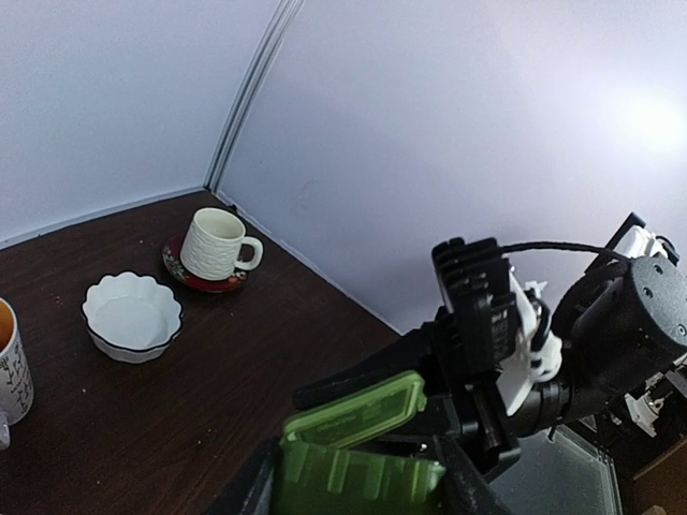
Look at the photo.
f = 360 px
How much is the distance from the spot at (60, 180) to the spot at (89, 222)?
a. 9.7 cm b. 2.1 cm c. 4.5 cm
a
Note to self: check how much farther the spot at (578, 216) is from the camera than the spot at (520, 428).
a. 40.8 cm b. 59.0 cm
a
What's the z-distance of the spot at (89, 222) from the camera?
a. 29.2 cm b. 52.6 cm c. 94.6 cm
b
